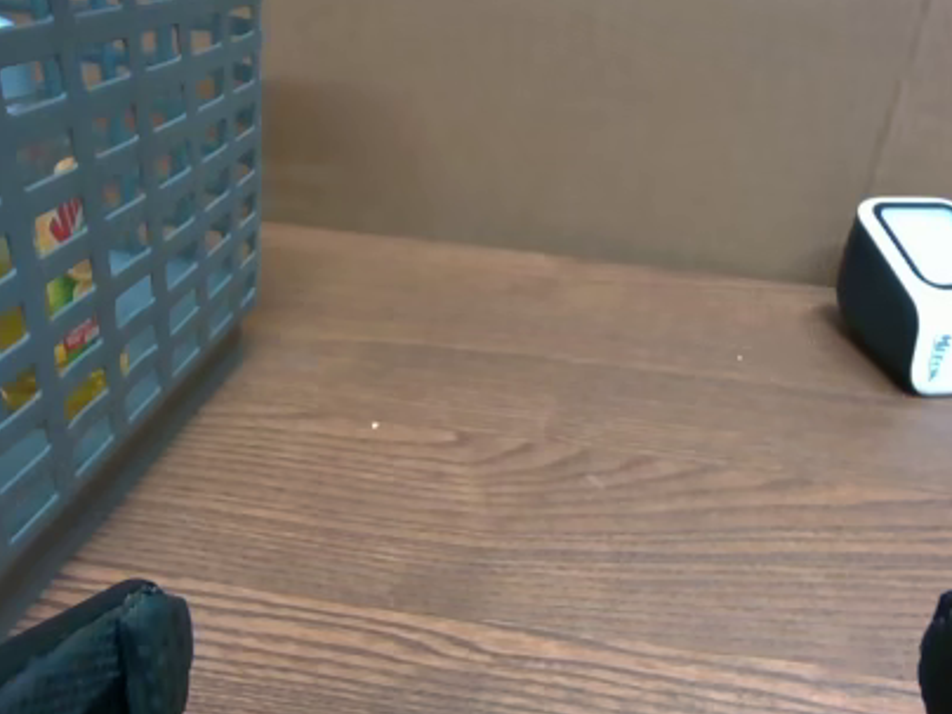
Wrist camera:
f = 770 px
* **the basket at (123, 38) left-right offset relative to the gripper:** left by 5.7 inches
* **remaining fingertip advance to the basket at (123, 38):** 8.3 inches
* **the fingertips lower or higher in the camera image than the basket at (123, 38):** lower
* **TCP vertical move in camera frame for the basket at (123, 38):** up
